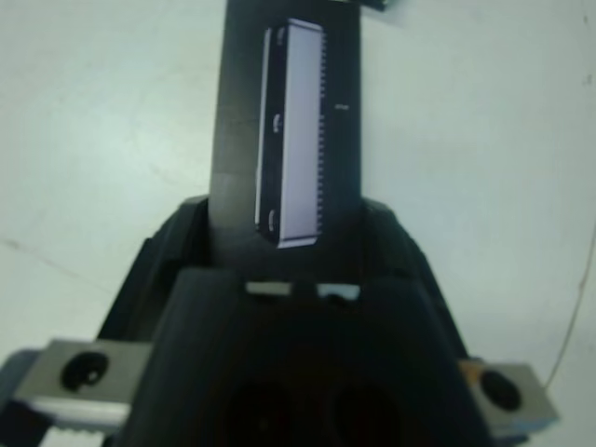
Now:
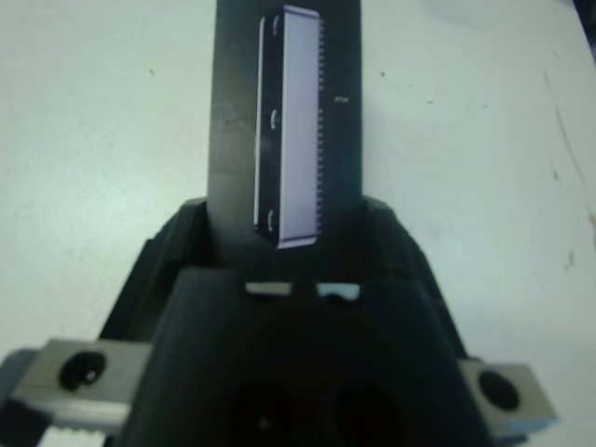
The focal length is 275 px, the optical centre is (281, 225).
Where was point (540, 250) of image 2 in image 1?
[565, 61]
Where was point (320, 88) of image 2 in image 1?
moved
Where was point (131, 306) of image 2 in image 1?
on the gripper
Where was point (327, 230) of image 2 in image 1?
moved
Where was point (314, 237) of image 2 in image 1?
moved
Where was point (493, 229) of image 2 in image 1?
[529, 30]
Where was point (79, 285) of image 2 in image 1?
out of view
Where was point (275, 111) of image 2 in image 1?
moved
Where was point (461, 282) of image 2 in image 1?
[495, 56]
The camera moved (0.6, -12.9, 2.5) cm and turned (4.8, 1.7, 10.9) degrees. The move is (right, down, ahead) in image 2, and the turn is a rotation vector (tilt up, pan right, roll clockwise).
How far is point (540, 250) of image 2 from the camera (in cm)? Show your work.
Same point in image 1: (565, 61)
Lens distortion: too large to triangulate
Estimated depth ~ 14.5 cm
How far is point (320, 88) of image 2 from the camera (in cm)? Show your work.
Same point in image 1: it moved, so can't triangulate
Estimated depth ~ 10.1 cm
